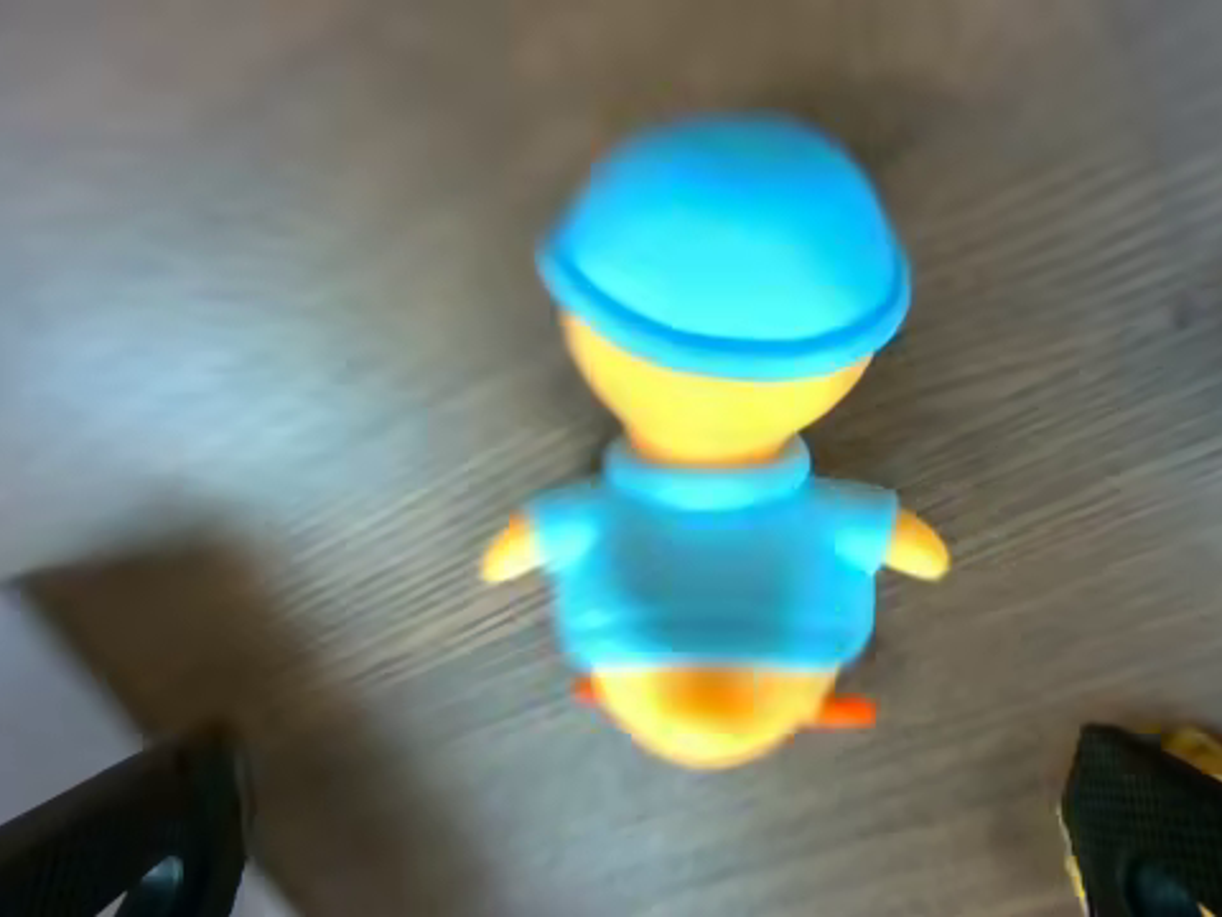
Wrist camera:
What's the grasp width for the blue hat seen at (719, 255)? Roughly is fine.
Somewhere near 5cm.
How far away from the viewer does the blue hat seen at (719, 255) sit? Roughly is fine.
About 11cm from the camera.
